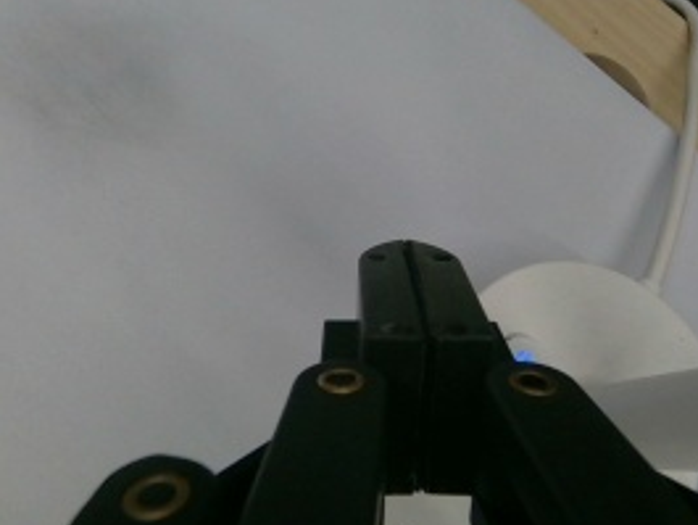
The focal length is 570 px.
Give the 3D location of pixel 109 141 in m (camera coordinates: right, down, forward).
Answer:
(-0.080, -0.040, 0.188)

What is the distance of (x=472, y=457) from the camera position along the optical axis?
0.078 meters

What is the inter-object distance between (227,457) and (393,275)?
0.101 meters

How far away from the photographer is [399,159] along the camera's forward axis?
0.697 ft

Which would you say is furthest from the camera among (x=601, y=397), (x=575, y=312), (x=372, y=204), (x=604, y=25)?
(x=604, y=25)

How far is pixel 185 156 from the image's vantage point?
0.193 meters

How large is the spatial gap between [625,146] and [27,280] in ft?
0.759

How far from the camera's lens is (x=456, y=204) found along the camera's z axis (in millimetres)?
212

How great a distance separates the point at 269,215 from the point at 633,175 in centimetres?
15.2

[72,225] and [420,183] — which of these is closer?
[72,225]

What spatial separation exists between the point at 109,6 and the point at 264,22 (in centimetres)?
5.6

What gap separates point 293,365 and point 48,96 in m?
0.121

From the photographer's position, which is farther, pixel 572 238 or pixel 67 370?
pixel 572 238

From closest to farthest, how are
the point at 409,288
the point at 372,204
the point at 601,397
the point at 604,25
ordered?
the point at 409,288 < the point at 601,397 < the point at 372,204 < the point at 604,25

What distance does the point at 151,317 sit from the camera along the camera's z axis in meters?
0.174

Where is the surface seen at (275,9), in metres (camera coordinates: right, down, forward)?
(-0.029, -0.099, 0.220)

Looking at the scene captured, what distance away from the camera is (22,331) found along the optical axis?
0.540ft

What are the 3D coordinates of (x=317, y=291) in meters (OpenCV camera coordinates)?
(-0.010, 0.009, 0.189)

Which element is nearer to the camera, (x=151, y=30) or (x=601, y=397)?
(x=601, y=397)

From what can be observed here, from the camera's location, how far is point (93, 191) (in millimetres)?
182

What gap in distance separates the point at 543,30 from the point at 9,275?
23.2 centimetres

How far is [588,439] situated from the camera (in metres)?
0.062

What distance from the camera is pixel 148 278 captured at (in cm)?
17.8
